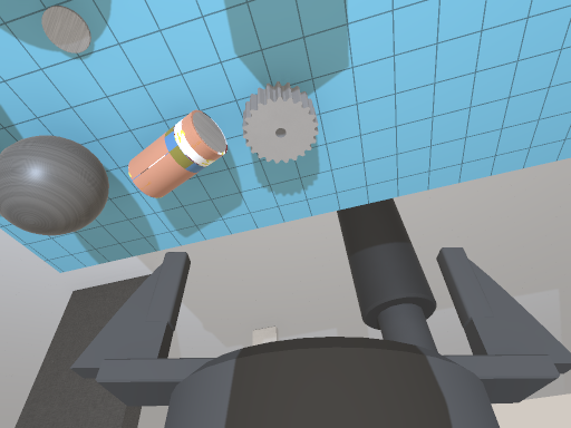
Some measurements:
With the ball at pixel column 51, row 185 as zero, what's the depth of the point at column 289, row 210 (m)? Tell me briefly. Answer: 0.103 metres behind.
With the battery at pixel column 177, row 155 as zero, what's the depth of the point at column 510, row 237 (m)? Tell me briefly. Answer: 1.310 metres behind.
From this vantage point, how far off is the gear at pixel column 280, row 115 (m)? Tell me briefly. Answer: I'd estimate 0.208 metres.
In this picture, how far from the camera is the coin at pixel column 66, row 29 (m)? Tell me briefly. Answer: That's 0.184 metres.
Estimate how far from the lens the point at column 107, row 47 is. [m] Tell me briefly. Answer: Its depth is about 0.193 metres.
